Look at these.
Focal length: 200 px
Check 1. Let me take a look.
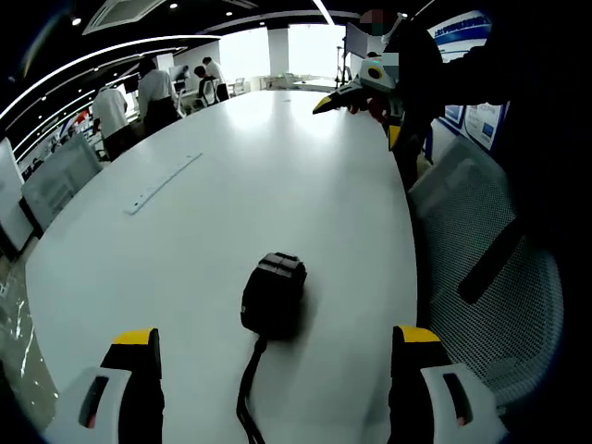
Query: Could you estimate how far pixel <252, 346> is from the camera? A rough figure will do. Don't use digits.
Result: twenty centimetres
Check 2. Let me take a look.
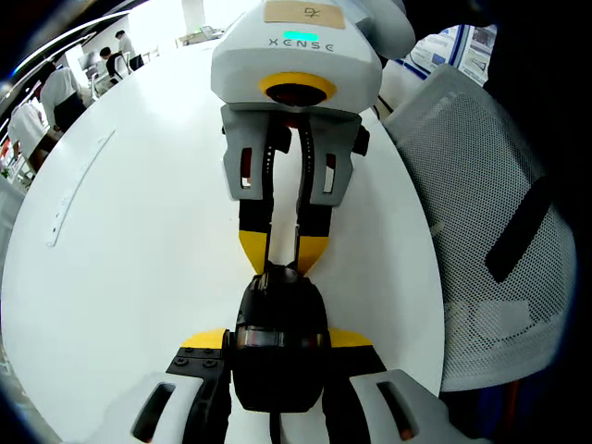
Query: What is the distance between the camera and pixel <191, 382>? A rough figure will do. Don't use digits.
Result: five centimetres
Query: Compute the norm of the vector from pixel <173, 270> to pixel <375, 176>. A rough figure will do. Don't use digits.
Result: twenty-six centimetres
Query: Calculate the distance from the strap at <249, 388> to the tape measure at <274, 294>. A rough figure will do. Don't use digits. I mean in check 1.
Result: twelve centimetres
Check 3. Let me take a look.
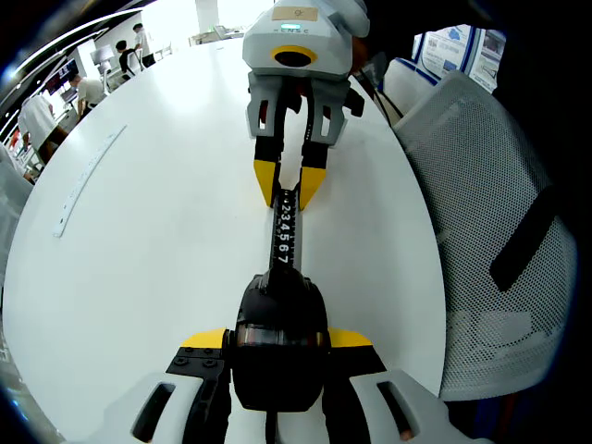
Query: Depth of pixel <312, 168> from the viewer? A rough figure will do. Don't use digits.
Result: seventeen centimetres
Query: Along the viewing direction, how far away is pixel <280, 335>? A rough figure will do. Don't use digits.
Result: seven centimetres
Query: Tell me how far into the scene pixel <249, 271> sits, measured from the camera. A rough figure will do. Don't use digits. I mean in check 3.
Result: seventeen centimetres
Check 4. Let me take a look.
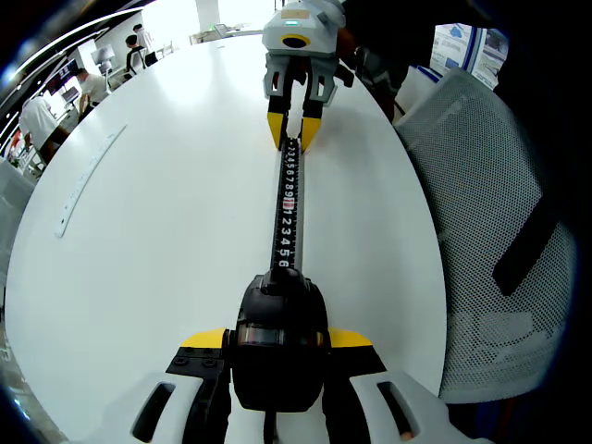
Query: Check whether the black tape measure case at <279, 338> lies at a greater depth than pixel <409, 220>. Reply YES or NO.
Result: NO
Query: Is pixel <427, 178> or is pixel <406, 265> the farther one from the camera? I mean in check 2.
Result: pixel <427, 178>
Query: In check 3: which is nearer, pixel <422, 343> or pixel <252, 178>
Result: pixel <422, 343>
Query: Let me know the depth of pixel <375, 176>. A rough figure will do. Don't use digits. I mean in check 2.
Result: twenty-three centimetres
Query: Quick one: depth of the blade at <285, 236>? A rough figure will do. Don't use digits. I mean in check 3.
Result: eighteen centimetres
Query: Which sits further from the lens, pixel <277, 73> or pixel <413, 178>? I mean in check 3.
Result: pixel <413, 178>
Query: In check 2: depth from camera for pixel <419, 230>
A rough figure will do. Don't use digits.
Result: twenty centimetres
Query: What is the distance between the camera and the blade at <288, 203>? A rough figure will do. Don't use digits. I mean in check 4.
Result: twenty centimetres
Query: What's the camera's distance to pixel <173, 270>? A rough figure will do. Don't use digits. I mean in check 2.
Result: seventeen centimetres
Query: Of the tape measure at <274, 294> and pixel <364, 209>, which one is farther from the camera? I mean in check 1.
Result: pixel <364, 209>
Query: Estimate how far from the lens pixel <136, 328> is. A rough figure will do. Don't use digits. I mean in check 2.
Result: fourteen centimetres
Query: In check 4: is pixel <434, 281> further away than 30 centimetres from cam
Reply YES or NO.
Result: NO
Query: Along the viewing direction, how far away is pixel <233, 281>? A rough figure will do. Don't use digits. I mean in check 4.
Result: seventeen centimetres
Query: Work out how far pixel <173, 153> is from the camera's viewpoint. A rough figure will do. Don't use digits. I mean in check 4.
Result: twenty-four centimetres
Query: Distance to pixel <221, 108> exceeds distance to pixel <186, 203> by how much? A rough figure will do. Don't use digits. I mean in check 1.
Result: sixty-seven centimetres
